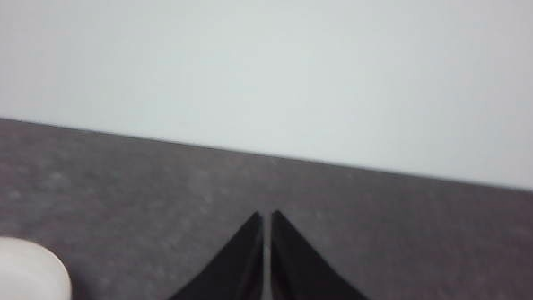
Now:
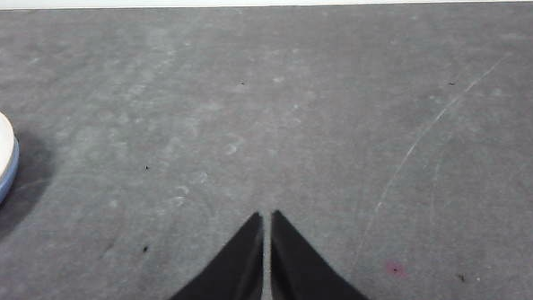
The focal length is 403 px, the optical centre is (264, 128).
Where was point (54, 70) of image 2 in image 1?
[105, 205]
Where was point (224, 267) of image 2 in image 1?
on the gripper
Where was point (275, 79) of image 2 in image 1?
hidden
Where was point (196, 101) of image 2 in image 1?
hidden
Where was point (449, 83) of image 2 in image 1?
[460, 278]
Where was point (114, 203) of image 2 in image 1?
out of view
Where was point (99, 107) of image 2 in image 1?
[140, 254]
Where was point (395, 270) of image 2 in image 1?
out of view
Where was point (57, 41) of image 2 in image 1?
[112, 172]
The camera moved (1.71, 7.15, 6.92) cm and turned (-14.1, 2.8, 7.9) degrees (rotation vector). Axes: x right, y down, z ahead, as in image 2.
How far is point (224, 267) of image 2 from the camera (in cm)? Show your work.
Same point in image 1: it moves with the camera, so can't triangulate
Estimated depth: about 8.8 cm
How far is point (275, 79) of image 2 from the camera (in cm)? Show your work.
Same point in image 1: hidden, so can't triangulate
Estimated depth: about 46.7 cm
